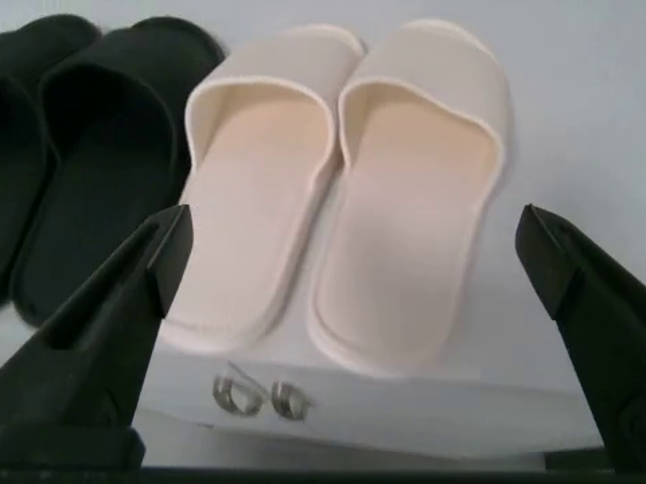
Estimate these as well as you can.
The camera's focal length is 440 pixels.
> Camera distance of the spot at pixel x=55, y=166 (cm)? Tell me briefly.
Approximately 30.2cm.
> Give me the depth of the spot at pixel x=637, y=338. Answer in cm. Answer in a sentence.
It's roughly 7.9cm from the lens.
> How far is the spot at pixel x=119, y=45 from where the picture was taken (cm)? Answer in a sentence.
I'd estimate 29.3cm.
> At what distance from the camera does the spot at pixel x=547, y=113 appear (cm)? Tell me briefly.
About 32.0cm from the camera.
> Estimate the camera's range to the spot at pixel x=467, y=164. Answer in cm. Tell me briefly.
Around 28.3cm.
